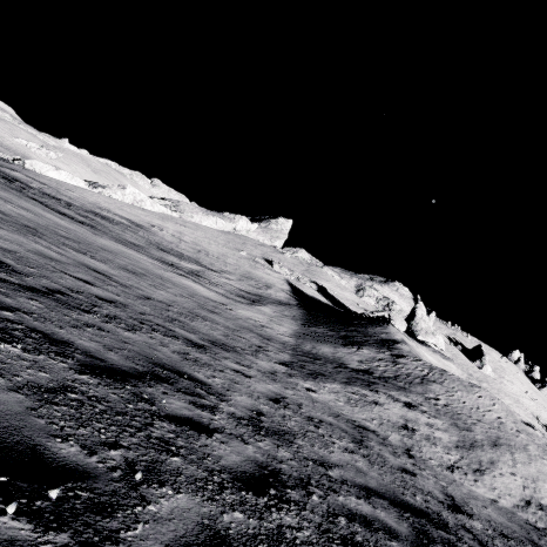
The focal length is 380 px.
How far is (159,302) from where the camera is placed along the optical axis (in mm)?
11469

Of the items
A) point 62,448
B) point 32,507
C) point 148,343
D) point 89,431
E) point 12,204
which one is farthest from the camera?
point 12,204

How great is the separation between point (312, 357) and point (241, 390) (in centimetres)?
822

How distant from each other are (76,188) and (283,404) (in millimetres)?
28737

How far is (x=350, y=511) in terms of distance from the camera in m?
4.57

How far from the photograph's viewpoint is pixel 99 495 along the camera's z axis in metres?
2.57

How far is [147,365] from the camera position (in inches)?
231

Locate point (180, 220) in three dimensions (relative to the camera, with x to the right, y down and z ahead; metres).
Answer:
(-9.38, -5.61, 39.30)

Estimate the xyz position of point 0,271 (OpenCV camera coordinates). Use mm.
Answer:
(-4369, -69, 6583)

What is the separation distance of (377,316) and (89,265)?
72.0 feet

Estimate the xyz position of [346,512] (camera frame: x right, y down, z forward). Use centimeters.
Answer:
(86, 267, 448)

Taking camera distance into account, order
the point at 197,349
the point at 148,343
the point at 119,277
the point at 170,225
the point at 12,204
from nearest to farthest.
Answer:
1. the point at 148,343
2. the point at 197,349
3. the point at 119,277
4. the point at 12,204
5. the point at 170,225

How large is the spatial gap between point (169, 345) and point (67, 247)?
624 cm

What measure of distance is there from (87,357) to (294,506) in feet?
9.46

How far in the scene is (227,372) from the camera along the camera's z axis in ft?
26.5

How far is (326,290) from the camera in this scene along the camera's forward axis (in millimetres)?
41487

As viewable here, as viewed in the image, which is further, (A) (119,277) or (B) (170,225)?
(B) (170,225)

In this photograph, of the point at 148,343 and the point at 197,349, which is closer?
the point at 148,343

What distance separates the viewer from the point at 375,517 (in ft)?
15.8

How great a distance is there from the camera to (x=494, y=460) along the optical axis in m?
12.3

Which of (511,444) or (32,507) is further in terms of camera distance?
(511,444)

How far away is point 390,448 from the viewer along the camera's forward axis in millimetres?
9418

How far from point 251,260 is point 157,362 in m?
32.0
